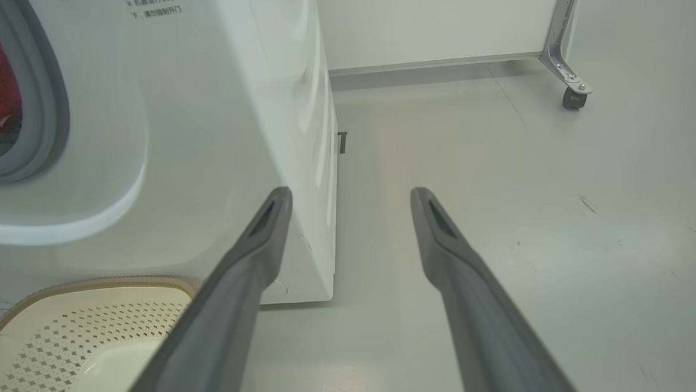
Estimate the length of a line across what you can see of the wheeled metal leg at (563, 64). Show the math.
Real size ≈ 23.3 cm
Edge pixels: (554, 9), (571, 108)
Size in the image = √((571 − 554)² + (108 − 9)²) = 100 px
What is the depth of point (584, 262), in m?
0.43
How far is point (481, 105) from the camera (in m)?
0.73
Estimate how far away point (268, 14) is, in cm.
23.6
